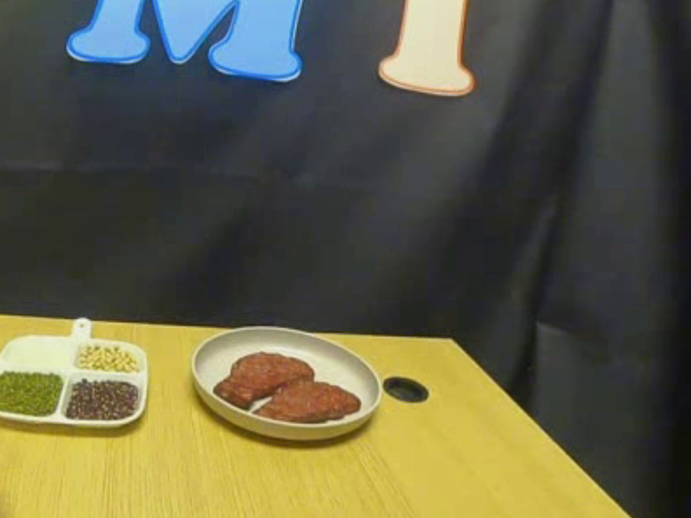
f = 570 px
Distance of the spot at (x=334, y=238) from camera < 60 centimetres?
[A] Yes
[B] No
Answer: B
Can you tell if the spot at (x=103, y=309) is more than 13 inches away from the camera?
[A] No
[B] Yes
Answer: B
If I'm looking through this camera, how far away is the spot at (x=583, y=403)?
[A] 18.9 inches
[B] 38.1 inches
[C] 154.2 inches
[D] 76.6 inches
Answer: B
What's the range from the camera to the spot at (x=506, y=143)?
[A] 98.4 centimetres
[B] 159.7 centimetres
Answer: A
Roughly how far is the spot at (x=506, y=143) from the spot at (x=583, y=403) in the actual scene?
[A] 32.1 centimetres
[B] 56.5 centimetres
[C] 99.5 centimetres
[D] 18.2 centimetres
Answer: B
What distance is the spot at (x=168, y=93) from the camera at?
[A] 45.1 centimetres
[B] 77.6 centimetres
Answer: B
